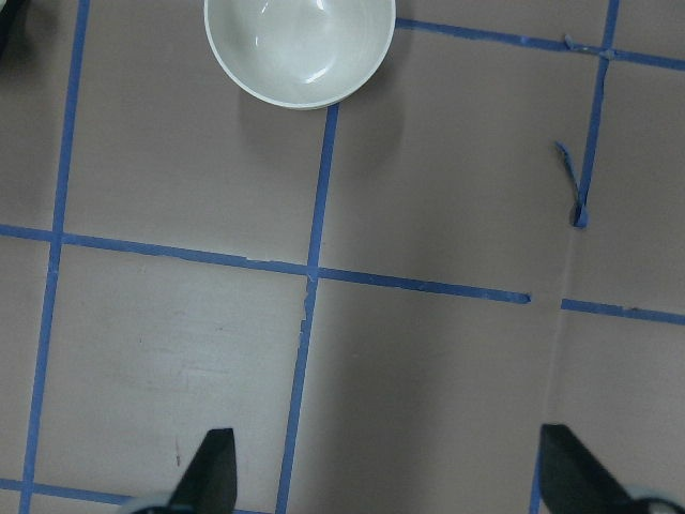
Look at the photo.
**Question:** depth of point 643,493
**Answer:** 47.9 cm

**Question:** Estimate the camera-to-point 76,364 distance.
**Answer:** 46.5 cm

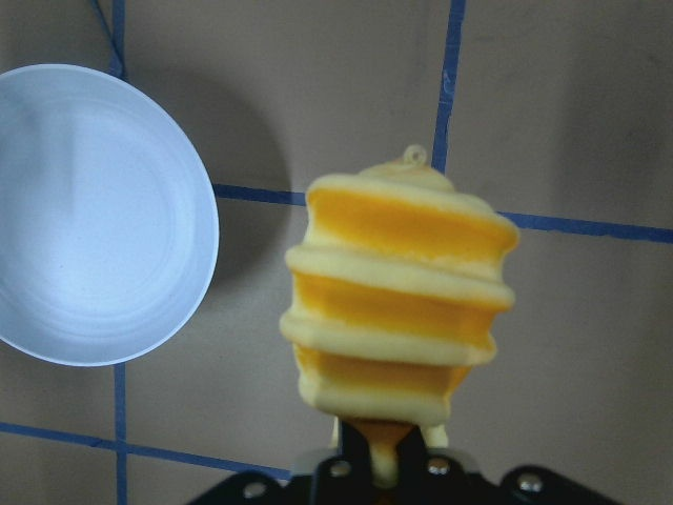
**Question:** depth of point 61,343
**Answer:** 36.9 cm

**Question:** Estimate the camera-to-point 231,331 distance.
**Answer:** 40.1 cm

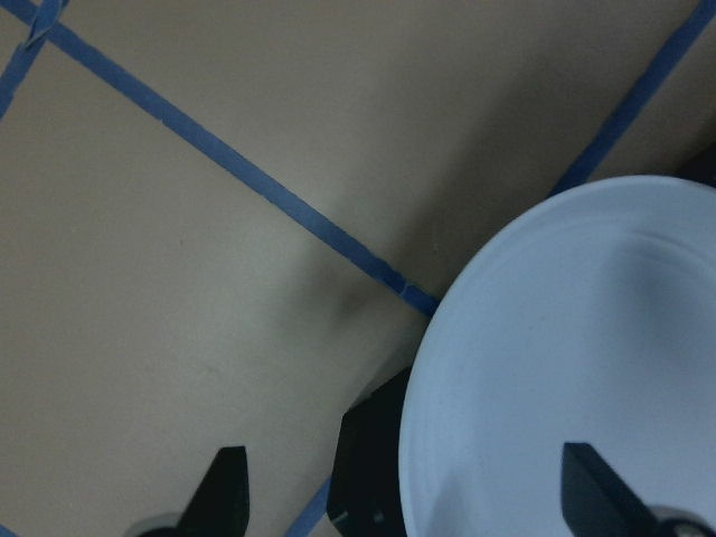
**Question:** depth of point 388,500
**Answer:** 18.3 cm

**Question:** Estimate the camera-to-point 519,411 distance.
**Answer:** 21.1 cm

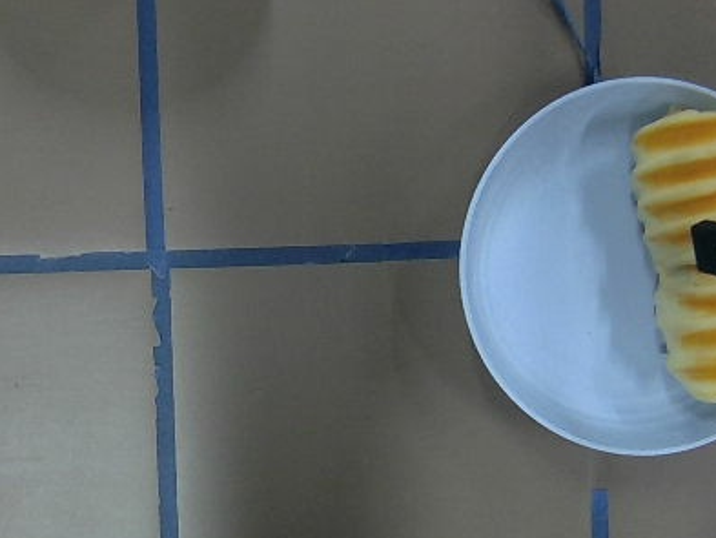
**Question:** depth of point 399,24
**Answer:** 47.4 cm

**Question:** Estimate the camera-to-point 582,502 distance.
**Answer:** 48.0 cm

